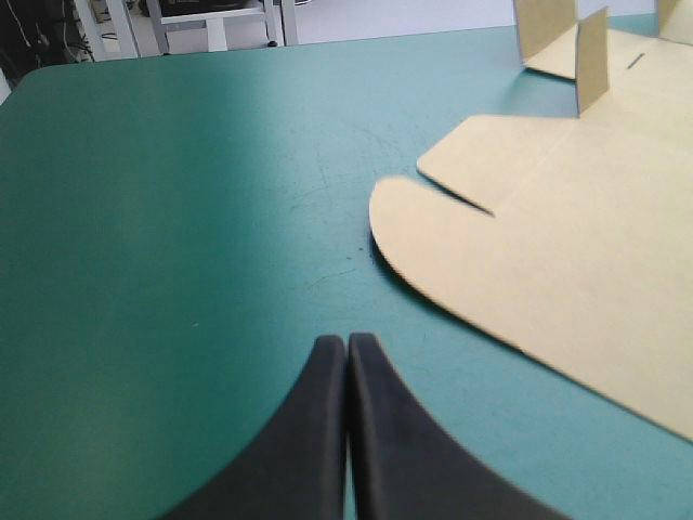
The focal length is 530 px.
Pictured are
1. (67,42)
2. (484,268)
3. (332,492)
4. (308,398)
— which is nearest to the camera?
(332,492)

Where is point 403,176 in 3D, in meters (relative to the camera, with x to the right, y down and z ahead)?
(0.053, -0.050, 0.467)

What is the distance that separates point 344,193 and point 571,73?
33.7 cm

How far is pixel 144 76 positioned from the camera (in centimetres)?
64.7

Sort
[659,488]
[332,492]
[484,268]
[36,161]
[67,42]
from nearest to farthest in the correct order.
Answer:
1. [332,492]
2. [659,488]
3. [484,268]
4. [36,161]
5. [67,42]

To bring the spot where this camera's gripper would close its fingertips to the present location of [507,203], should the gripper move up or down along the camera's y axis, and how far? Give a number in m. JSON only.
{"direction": "up", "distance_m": 0.056}

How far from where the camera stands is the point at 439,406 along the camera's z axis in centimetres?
29.3

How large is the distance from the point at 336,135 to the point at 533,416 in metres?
0.32

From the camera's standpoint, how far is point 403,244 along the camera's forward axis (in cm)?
39.6

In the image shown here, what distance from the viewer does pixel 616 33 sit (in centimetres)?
70.4

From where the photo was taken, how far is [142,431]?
0.29 metres

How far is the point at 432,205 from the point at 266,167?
6.11 inches

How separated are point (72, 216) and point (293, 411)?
0.41 m

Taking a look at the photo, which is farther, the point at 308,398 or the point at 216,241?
the point at 216,241

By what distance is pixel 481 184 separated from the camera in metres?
0.45

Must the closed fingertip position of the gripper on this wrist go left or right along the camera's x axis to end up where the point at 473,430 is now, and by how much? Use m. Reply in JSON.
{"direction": "right", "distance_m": 0.067}

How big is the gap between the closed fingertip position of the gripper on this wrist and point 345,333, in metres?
0.21

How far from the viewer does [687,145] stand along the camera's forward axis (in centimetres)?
48.8

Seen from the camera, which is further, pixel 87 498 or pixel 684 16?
pixel 684 16

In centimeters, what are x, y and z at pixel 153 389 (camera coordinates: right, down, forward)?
(-10.7, 8.9, 30.6)

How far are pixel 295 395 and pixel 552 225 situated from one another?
1.180 feet

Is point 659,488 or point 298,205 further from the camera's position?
point 298,205

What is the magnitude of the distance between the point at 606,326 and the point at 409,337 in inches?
4.78

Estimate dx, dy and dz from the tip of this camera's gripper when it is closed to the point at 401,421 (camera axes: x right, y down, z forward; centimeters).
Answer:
(0.7, -0.3, -3.9)

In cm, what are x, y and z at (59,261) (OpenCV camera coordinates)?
(-20.6, 2.1, 39.3)

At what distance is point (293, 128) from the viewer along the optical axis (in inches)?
21.16

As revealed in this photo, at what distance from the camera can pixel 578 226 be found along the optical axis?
1.331 feet
